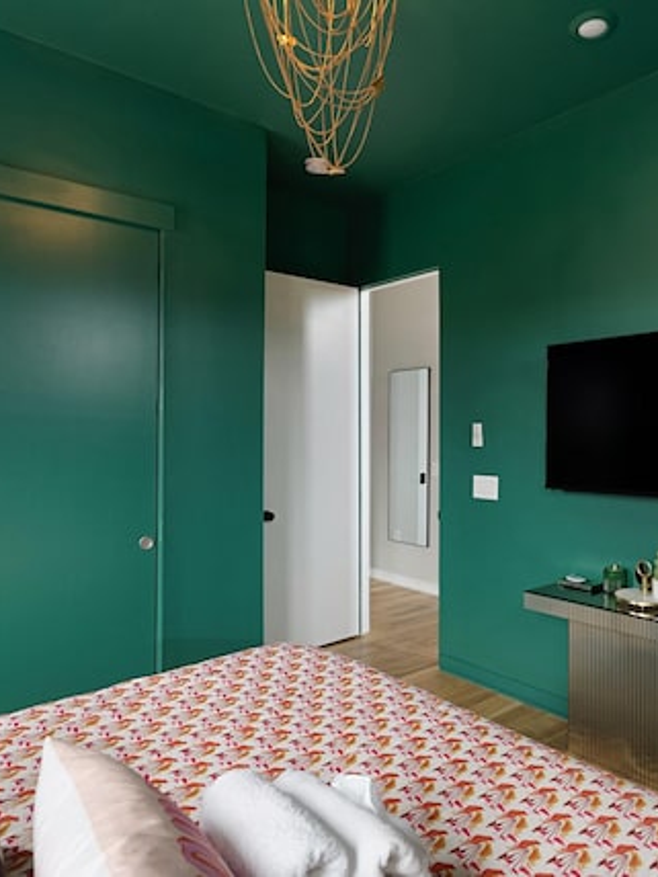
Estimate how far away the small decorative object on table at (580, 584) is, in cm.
287.9
